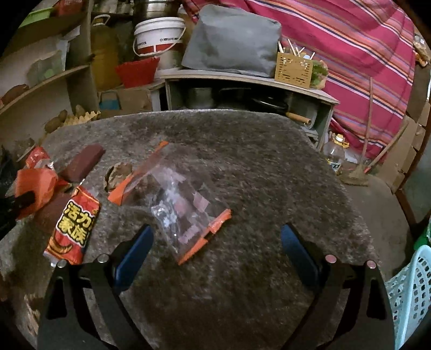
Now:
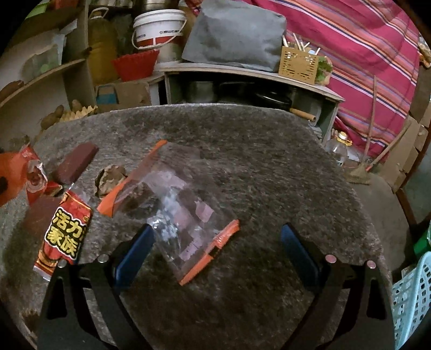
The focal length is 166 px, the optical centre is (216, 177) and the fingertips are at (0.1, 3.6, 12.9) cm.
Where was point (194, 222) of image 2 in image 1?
[192, 210]
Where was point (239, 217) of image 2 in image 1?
[231, 207]
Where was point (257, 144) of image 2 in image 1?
[250, 146]
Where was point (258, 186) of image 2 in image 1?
[249, 182]
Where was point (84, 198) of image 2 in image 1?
[93, 193]
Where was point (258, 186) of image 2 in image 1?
[249, 181]
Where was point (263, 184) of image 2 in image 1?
[254, 180]
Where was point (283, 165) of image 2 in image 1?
[273, 164]
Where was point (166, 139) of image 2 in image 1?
[168, 141]
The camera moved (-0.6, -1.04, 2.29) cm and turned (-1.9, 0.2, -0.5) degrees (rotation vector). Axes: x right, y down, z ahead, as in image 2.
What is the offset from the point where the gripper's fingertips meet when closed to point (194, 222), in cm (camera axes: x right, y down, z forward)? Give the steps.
In image 1: (192, 210)
Lens distortion: small
With the camera's turn undone = (192, 210) rotated by (1.9, -0.2, 0.5) degrees = (191, 204)
Shift in y = 204 − 222 = -18 px
Pixels from centre = 204 − 177 = 27 px
Depth = (focal length × move down − pixels from centre × move ahead) / shift = (166 × (-1.04) − 27 × 2.29) / (-18) = (-172.64 − 61.83) / (-18) = -234.47 / (-18) = 13.0 cm
Right of the camera ≈ -1.7 cm
Down from the camera ≈ 3.7 cm
Offset = (right, down, depth) − fingertips = (-1.7, 3.7, 13.0) − (0.1, 3.6, 12.9) = (-1.8, 0.1, 0.1) cm
Between the fingers? yes
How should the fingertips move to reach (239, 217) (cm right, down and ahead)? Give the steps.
In image 1: (231, 207)
Lens distortion: small
With the camera's turn undone = (231, 207) rotated by (1.9, -0.2, 0.5) degrees = (230, 201)
Shift in y = 201 − 217 = -16 px
Pixels from centre = 201 − 177 = 24 px
Depth = (focal length × move down − pixels from centre × move ahead) / shift = (166 × (-1.04) − 24 × 2.29) / (-16) = (-172.64 − 54.96) / (-16) = -227.6 / (-16) = 14.2 cm
Right of the camera ≈ 2.1 cm
Down from the camera ≈ 3.5 cm
Offset = (right, down, depth) − fingertips = (2.1, 3.5, 14.2) − (0.1, 3.6, 12.9) = (2.0, -0.1, 1.3) cm
Between the fingers? maybe
